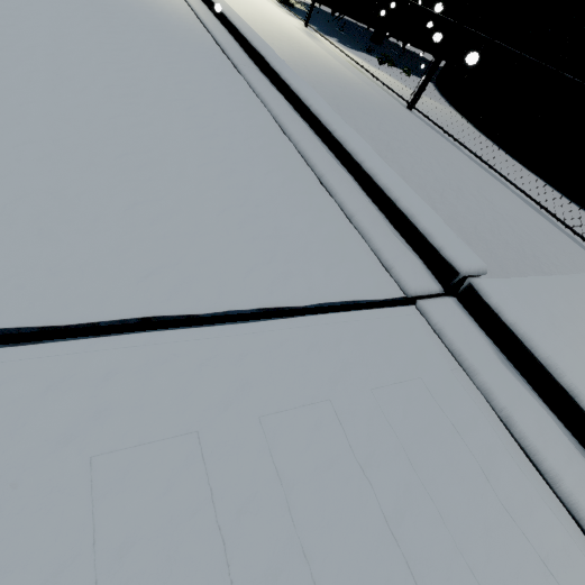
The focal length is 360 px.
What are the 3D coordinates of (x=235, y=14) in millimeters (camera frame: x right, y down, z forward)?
(-1109, -5359, 6527)

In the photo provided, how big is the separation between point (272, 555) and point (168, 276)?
4.64 feet

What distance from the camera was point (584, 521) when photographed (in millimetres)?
2005

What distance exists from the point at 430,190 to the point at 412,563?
4230 mm

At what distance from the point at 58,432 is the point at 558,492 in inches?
97.0

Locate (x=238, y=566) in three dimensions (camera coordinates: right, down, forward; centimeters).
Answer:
(-20, 96, 132)

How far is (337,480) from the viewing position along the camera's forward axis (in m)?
1.68

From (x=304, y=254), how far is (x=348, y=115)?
422cm

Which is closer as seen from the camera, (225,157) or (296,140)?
(225,157)

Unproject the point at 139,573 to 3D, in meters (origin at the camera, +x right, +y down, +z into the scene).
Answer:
(-0.51, 0.92, 1.20)

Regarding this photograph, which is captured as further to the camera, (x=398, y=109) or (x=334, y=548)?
(x=398, y=109)

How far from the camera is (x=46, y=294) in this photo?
166 cm

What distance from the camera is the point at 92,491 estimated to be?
1.27 metres

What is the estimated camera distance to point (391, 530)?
1624 mm

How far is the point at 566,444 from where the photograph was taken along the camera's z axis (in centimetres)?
231

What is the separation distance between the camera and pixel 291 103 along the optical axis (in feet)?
15.4

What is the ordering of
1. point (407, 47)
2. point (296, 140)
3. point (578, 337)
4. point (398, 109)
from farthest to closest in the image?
1. point (407, 47)
2. point (398, 109)
3. point (296, 140)
4. point (578, 337)

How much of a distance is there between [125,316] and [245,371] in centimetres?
67

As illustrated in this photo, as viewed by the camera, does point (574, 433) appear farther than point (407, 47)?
No

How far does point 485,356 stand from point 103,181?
2891mm

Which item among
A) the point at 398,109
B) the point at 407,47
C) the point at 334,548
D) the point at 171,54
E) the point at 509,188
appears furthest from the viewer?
the point at 407,47

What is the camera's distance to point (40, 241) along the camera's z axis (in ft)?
6.08

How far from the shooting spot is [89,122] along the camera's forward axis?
110 inches
